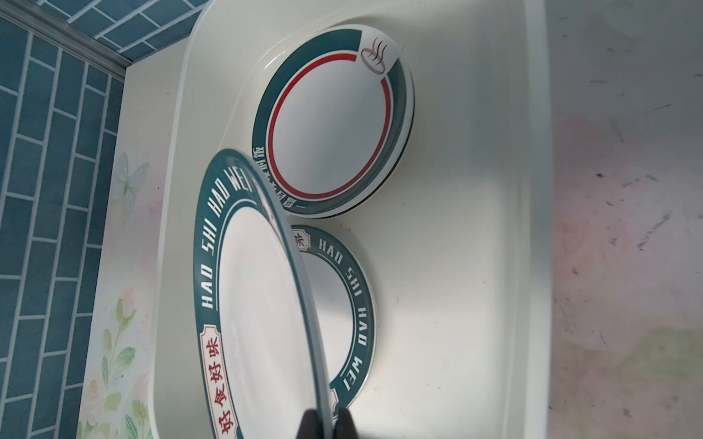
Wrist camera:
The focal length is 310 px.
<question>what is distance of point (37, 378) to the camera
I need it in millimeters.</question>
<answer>480 millimeters.</answer>
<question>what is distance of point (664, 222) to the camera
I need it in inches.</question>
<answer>8.9 inches.</answer>
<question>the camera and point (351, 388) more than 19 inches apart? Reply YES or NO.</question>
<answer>NO.</answer>
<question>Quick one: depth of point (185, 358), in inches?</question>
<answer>12.1 inches.</answer>
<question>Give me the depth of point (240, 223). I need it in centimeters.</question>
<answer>15.9 centimeters.</answer>
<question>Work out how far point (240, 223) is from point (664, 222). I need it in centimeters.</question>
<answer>26.7 centimeters.</answer>
